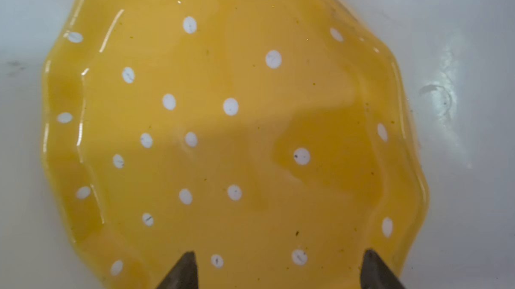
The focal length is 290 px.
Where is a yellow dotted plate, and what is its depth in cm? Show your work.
Position in the image: (228, 123)
Opposite edges: (56, 43), (405, 255)
Apparent span = √((405 − 56)² + (255 − 43)²) = 408 px
True span ≈ 18.5 cm
Depth = focal length × true span ÷ apparent span = 290 × 18.5 ÷ 408 = 13.1 cm
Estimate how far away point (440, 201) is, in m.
0.146
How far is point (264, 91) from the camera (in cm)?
13.6
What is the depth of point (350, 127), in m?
0.128
